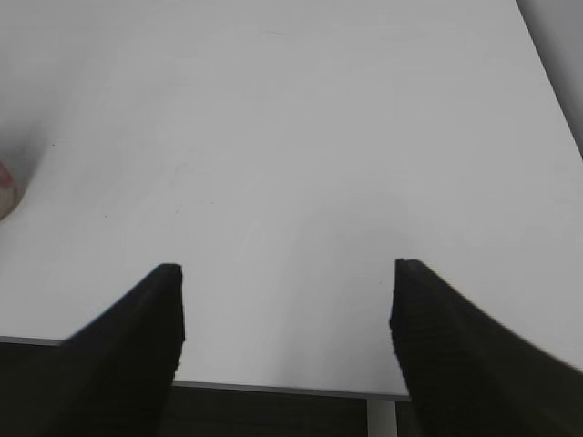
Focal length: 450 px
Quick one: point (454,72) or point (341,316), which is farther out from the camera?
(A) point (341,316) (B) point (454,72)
B
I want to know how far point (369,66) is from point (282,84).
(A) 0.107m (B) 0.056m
A
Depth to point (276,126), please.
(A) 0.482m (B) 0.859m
A
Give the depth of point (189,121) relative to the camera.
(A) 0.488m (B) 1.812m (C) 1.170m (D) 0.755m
A
